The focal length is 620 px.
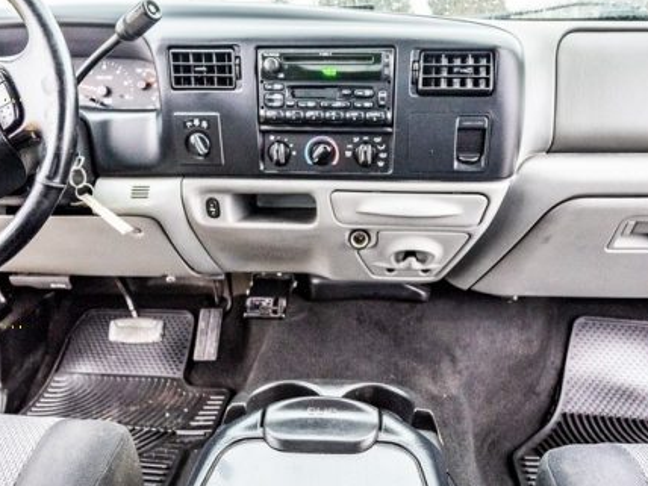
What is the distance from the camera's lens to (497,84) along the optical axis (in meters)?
1.30

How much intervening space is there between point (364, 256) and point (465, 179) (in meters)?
0.36

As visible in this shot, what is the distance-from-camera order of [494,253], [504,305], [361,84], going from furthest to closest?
[504,305] > [494,253] > [361,84]

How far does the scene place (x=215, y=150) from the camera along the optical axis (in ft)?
4.63

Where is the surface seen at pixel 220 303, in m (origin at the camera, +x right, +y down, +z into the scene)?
(-0.36, 0.21, 2.12)

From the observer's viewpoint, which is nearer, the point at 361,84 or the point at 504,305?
the point at 361,84

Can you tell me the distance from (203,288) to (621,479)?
143 centimetres

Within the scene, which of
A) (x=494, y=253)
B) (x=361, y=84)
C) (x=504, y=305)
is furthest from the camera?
(x=504, y=305)

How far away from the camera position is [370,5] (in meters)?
1.49

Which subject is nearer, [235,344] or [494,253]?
[494,253]

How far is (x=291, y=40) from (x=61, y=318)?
4.65 ft

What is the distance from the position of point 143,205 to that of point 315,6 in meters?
0.61

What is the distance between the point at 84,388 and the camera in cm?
205

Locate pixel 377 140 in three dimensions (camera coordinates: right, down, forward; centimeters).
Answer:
(12, -23, 137)

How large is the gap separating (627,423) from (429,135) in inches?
44.8

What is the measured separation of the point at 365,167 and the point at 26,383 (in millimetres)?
1426

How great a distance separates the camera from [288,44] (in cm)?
131

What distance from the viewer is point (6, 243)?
0.97 m

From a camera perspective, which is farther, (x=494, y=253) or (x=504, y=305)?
(x=504, y=305)

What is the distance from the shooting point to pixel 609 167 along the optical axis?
1396 mm

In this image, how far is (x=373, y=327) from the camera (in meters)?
2.05

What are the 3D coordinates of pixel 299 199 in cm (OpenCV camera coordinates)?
(-6, -11, 156)

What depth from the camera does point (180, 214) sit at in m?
1.51
